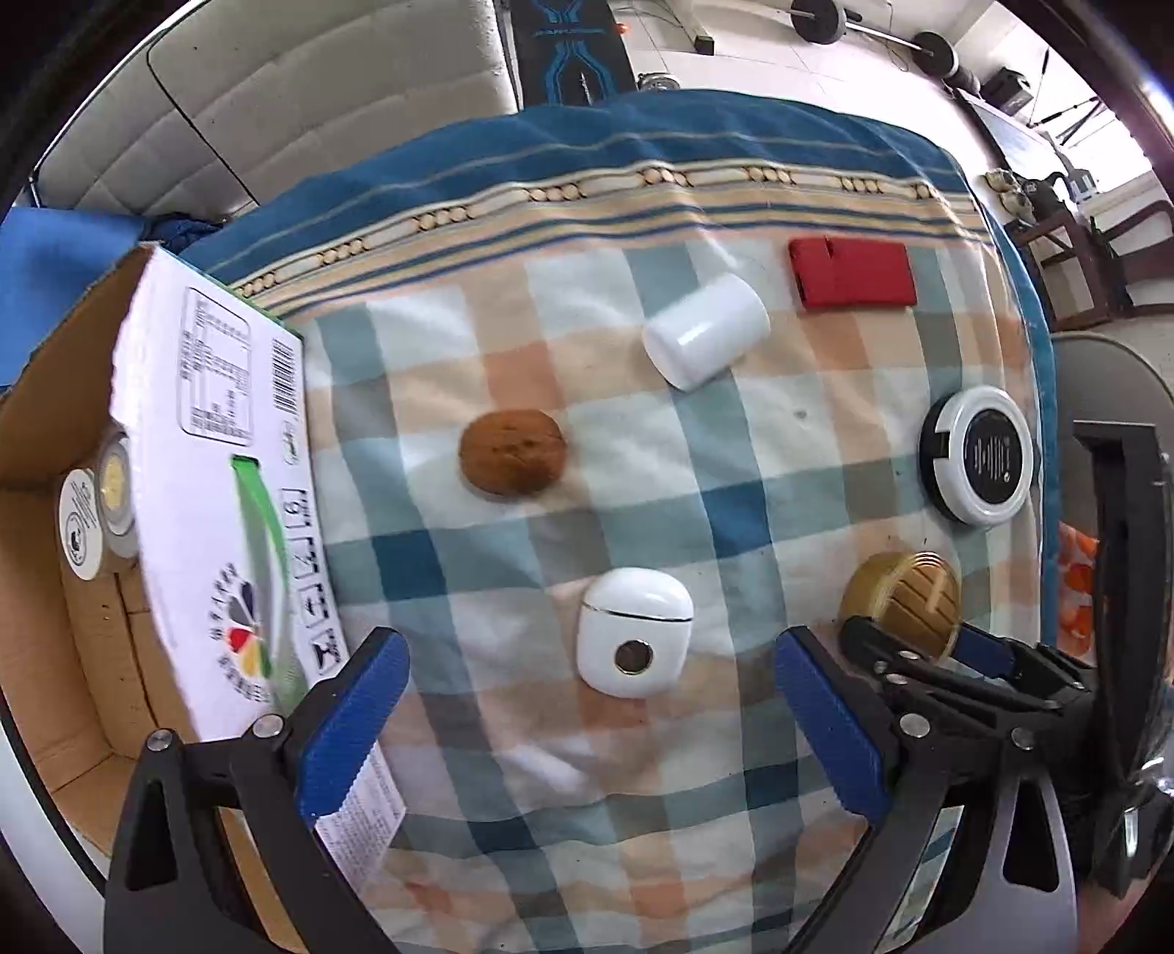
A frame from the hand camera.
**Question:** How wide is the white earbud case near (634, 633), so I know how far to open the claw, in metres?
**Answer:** 0.046 metres

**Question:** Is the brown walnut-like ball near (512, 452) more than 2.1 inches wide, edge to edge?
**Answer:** no

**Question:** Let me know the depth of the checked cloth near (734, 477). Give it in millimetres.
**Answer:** 181 millimetres

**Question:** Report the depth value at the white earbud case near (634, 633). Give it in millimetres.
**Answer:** 171 millimetres

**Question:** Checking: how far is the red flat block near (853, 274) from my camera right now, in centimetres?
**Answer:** 16.4 centimetres

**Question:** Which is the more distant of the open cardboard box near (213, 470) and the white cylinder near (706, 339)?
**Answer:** the white cylinder

